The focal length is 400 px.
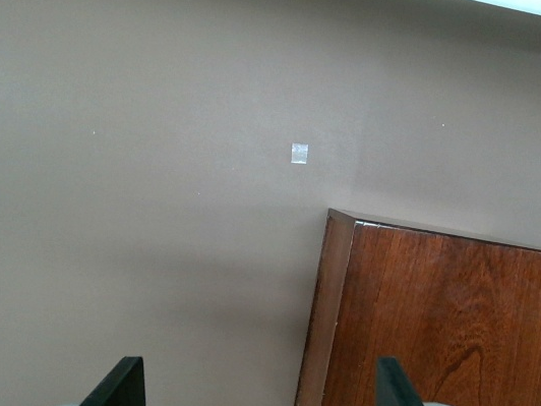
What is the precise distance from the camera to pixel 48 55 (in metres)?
0.609

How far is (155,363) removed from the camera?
0.627 meters

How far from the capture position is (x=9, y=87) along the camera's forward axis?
0.612 meters

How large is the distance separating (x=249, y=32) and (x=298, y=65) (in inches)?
3.50

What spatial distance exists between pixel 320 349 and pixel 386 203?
26.0 centimetres

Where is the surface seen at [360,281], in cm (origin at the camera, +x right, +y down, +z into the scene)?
(9.5, 8.3, 40.9)

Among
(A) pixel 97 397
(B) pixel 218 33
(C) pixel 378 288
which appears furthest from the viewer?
(B) pixel 218 33

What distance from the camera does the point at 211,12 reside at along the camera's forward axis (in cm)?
60.4

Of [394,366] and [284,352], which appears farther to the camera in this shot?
[284,352]

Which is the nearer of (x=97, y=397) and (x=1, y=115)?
(x=97, y=397)

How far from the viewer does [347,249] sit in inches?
16.66

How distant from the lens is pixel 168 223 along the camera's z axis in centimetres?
61.9

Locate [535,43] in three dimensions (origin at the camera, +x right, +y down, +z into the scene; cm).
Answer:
(41.3, -24.9, 60.4)

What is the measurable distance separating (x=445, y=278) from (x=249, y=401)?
394 millimetres

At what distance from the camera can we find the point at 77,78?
61.1cm

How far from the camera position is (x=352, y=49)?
60.6cm

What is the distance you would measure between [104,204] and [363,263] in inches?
16.40

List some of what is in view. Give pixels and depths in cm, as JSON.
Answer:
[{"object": "wooden box", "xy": [445, 336], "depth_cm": 41.2}, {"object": "counter", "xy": [138, 204], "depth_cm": 61.8}]
